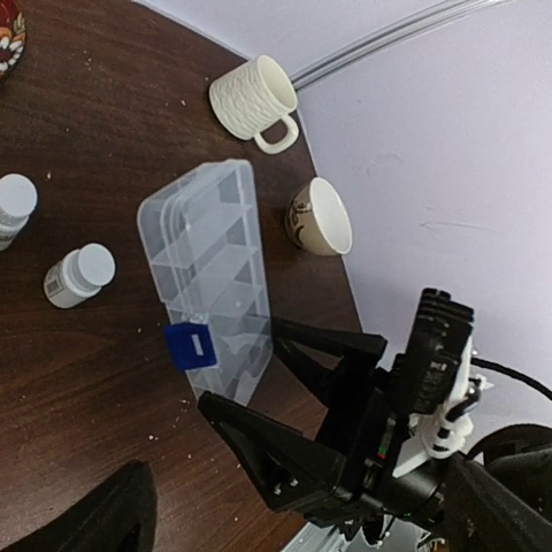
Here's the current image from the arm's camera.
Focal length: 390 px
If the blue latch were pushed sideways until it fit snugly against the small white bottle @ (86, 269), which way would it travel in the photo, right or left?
left

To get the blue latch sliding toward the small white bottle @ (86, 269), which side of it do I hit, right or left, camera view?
right

